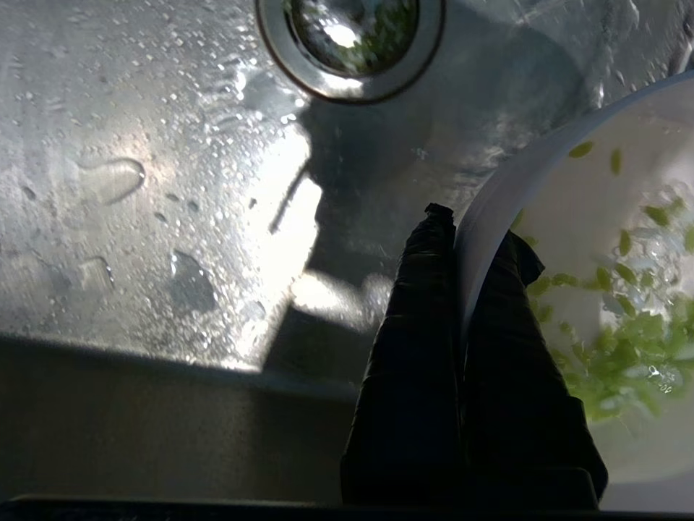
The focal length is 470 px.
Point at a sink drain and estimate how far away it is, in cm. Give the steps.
Position in the image: (353, 45)
Endpoints: (271, 51), (434, 51)
Apparent size = 434 − 271 = 163 px
Real size ≈ 10.6 cm
Depth = focal length × real size / apparent size = 470 × 10.6 / 163 = 30.6 cm
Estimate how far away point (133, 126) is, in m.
0.307
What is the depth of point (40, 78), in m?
0.292
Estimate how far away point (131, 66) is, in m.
0.296
